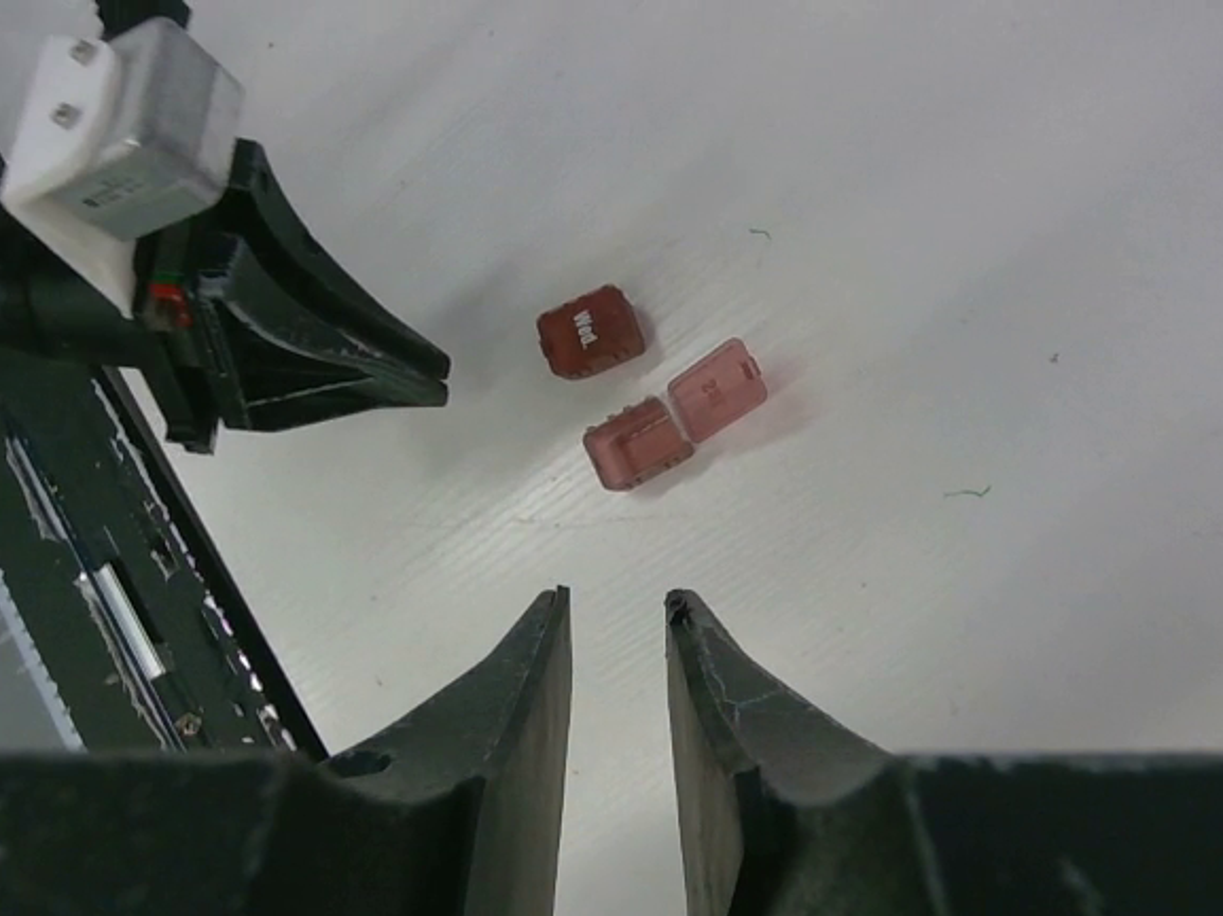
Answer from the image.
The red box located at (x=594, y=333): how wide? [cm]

4.2 cm

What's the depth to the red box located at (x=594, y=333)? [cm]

34.1 cm

